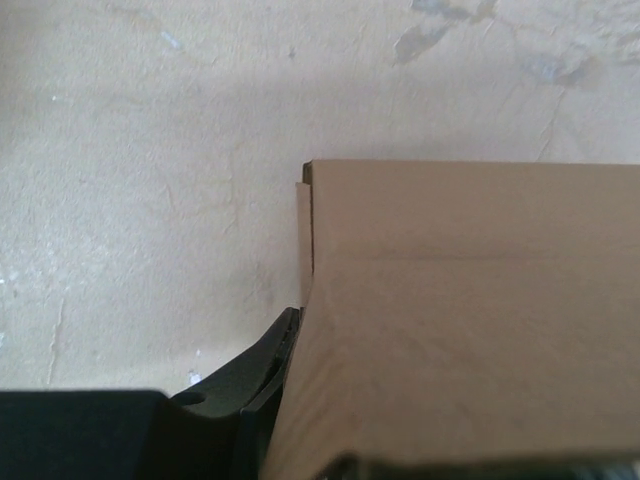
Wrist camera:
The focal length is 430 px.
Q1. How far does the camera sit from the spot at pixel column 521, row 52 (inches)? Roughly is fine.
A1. I'd estimate 9 inches.

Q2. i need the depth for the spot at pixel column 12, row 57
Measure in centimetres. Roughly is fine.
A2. Looks like 18 centimetres.

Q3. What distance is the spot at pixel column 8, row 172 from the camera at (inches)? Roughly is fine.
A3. The camera is 7 inches from the spot at pixel column 8, row 172.

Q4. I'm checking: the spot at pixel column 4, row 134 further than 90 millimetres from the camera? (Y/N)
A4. Y.

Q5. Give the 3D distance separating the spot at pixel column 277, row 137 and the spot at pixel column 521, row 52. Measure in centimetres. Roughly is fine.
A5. My estimate is 14 centimetres.

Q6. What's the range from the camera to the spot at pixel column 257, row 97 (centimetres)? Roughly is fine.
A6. Roughly 20 centimetres.

